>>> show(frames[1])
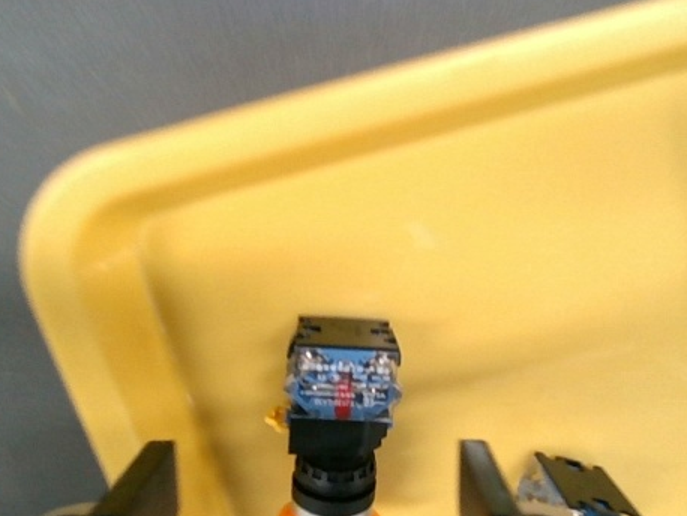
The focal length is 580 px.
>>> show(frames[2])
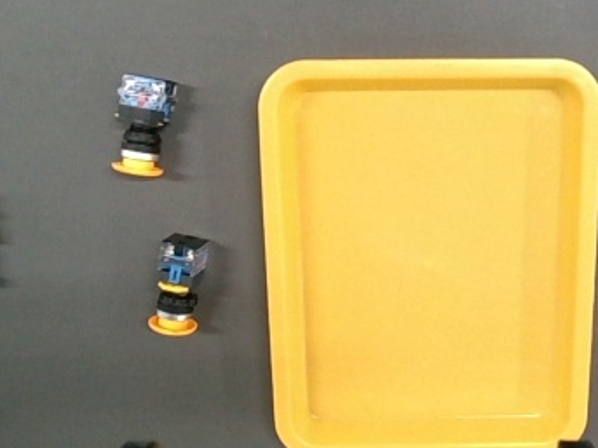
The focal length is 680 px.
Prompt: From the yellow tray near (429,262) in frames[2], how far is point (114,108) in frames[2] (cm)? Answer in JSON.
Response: {"answer_cm": 28.8}

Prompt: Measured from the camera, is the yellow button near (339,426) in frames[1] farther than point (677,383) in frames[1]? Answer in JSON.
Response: {"answer": false}

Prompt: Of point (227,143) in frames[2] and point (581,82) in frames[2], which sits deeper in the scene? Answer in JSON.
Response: {"answer": "point (227,143) in frames[2]"}

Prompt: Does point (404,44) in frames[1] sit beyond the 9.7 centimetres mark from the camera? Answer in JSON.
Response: {"answer": true}

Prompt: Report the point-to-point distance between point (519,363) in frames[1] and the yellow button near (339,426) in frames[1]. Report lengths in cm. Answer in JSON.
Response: {"answer_cm": 7.6}

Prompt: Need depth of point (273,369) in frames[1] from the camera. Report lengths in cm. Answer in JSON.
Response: {"answer_cm": 20.9}

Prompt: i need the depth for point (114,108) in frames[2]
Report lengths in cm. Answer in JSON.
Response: {"answer_cm": 57.5}

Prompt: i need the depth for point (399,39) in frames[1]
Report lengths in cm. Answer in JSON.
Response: {"answer_cm": 18.7}

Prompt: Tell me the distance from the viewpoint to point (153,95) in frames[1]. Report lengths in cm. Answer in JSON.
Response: {"answer_cm": 18.7}

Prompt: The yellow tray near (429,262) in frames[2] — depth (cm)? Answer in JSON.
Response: {"answer_cm": 55.9}

